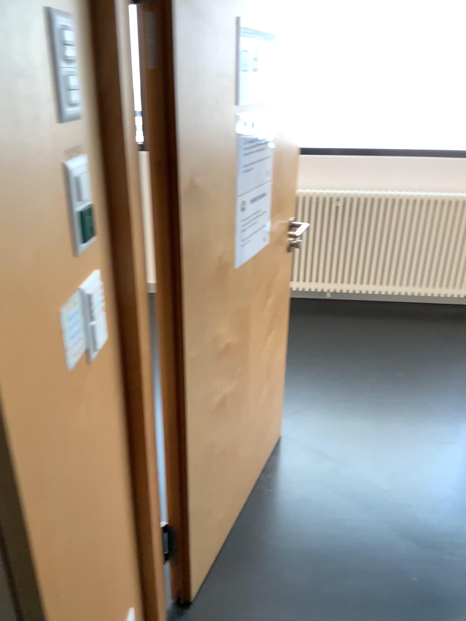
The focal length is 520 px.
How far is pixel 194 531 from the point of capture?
162 centimetres

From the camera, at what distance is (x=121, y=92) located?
37.2 inches

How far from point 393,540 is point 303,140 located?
1519mm

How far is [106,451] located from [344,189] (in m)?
2.92

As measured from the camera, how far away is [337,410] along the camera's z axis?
8.66 feet

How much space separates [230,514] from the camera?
1.93m

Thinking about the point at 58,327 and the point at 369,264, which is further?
the point at 369,264

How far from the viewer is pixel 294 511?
2.02 metres

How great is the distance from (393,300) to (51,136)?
3.41 m

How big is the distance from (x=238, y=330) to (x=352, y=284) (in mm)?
2321

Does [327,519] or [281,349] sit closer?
[327,519]

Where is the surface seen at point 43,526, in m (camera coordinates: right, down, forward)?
(-0.28, 0.33, 0.76)

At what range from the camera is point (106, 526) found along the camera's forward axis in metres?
1.06

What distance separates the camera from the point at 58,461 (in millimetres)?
810

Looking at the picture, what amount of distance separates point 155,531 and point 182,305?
0.62m

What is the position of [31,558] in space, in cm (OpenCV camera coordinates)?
(-28, 36, 73)

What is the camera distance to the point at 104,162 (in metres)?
0.95

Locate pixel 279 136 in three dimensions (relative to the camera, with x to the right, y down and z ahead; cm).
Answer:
(15, -55, 168)

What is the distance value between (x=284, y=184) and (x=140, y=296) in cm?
88

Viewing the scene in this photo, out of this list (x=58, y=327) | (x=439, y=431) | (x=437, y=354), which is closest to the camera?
(x=58, y=327)

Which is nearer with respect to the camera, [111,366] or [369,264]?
[111,366]

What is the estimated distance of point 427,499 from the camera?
2086mm

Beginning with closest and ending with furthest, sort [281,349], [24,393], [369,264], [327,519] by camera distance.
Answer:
1. [24,393]
2. [327,519]
3. [281,349]
4. [369,264]
